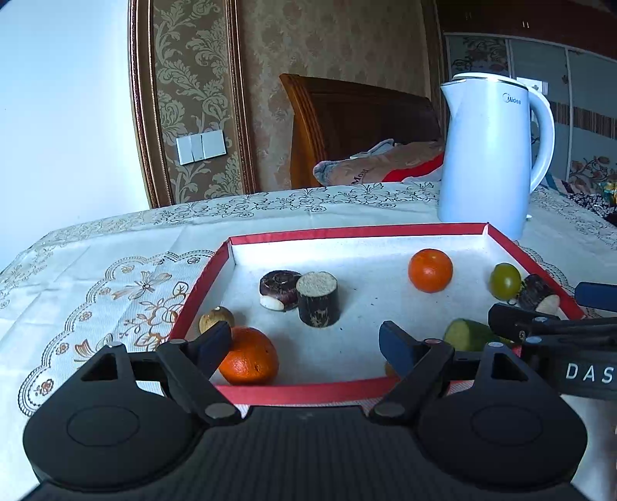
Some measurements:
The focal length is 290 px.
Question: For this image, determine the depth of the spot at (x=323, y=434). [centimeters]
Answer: That's 5.2 cm.

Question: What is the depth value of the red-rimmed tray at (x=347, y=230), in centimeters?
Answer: 31.5 cm.

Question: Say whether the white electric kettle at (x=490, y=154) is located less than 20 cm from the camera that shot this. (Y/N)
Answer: N

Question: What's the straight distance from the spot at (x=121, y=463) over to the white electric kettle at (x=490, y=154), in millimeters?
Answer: Close to 429 mm.

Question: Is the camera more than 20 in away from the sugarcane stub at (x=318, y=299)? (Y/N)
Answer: N

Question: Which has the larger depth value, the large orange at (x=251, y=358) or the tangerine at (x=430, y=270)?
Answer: The tangerine lies farther out.

